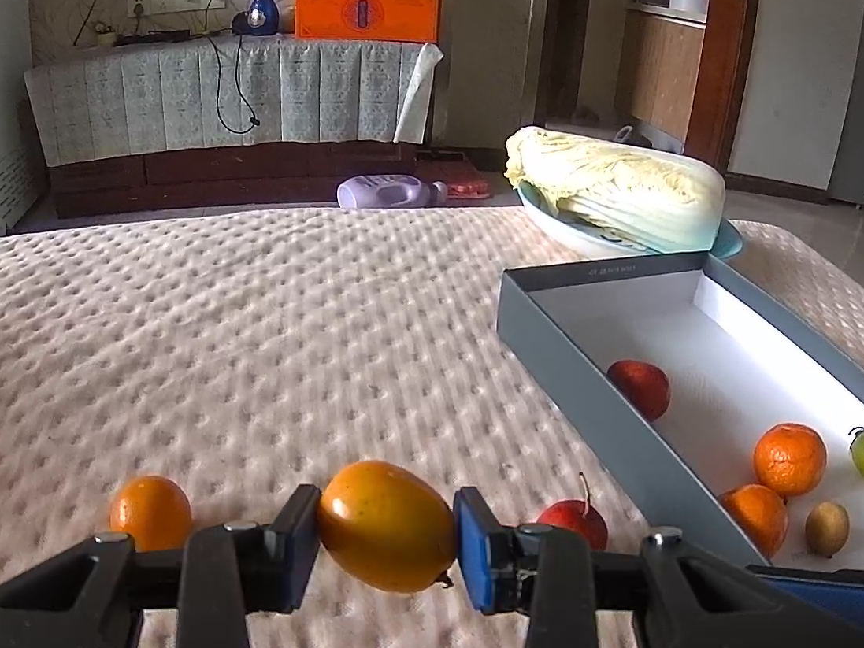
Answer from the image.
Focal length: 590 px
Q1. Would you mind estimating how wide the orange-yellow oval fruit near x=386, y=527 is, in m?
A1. 0.035 m wide.

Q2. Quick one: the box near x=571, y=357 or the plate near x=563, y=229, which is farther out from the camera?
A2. The plate is farther.

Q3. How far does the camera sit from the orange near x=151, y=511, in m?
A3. Roughly 0.200 m from the viewpoint.

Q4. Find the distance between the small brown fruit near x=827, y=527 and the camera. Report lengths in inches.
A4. Roughly 7.9 in.

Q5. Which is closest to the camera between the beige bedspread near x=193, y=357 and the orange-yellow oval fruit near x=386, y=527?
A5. Closer: the orange-yellow oval fruit

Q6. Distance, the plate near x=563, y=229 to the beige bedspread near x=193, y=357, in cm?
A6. Approximately 27.8 cm.

